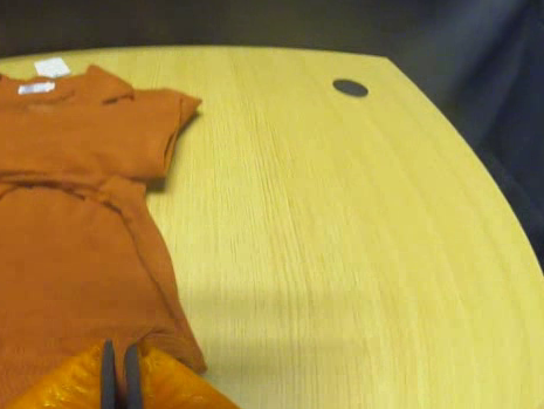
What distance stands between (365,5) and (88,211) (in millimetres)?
569

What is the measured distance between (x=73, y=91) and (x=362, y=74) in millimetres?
453

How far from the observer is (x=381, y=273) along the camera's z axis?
1.014 feet

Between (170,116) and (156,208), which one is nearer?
(156,208)

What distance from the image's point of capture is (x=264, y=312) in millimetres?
264

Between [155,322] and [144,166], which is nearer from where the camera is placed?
[155,322]

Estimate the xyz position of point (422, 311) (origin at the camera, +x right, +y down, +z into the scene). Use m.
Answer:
(0.136, 0.097, 0.289)

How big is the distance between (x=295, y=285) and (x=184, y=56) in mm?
451

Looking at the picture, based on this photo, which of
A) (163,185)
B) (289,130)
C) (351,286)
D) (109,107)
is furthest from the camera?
(289,130)

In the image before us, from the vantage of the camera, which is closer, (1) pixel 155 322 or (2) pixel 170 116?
(1) pixel 155 322

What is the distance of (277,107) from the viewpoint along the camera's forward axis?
468 mm

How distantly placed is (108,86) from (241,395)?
41.1 cm

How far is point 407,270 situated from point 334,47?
1.565ft

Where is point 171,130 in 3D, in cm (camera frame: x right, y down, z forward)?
(-9.6, -8.2, 35.0)

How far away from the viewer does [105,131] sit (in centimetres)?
33.9

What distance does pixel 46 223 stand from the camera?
26.6 cm

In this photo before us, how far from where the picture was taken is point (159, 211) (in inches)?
12.25

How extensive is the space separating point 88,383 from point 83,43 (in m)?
0.61

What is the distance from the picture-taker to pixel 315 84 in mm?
528

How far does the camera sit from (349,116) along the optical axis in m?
0.48

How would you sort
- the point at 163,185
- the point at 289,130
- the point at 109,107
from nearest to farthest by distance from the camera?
1. the point at 163,185
2. the point at 109,107
3. the point at 289,130

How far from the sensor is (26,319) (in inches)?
8.13

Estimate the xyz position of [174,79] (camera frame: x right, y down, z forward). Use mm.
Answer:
(-127, -201, 489)
